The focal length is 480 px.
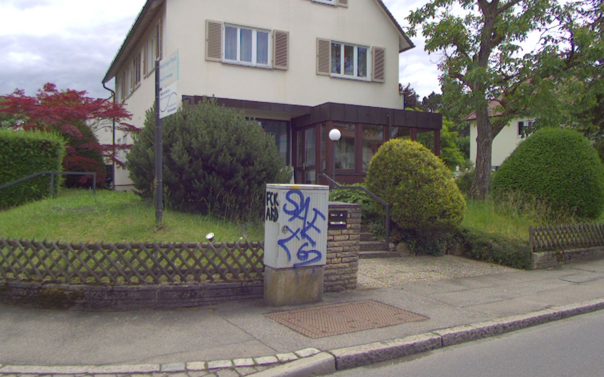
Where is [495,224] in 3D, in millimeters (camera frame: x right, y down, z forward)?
(3914, 706, 10329)

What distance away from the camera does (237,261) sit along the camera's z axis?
607 cm

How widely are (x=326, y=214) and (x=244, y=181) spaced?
2330 millimetres

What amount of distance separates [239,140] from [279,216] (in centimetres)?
297

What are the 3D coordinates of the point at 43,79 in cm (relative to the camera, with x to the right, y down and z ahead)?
(-883, -359, 1569)

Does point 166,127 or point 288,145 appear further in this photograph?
point 288,145

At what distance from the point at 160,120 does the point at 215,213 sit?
1877mm

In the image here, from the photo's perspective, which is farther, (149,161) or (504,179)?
(504,179)

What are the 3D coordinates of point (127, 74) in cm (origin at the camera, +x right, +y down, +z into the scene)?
(-800, -503, 2143)

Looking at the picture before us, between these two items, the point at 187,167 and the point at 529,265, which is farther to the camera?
the point at 529,265

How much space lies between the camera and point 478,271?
835 cm

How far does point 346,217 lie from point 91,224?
3.74m

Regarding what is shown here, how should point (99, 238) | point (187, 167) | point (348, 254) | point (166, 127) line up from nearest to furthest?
point (99, 238)
point (348, 254)
point (187, 167)
point (166, 127)

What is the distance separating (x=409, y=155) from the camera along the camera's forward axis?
987cm

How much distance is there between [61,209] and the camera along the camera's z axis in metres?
7.46

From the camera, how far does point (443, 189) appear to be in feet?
31.7

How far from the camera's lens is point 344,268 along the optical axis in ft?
22.6

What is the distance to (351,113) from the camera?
16.8 meters

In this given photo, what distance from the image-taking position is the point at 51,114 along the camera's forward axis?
14.4 meters

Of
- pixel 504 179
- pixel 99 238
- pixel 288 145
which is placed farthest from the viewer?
pixel 288 145

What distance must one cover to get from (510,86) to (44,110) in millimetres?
15373

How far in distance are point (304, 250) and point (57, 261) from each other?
313cm

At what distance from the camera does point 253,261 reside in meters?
6.22
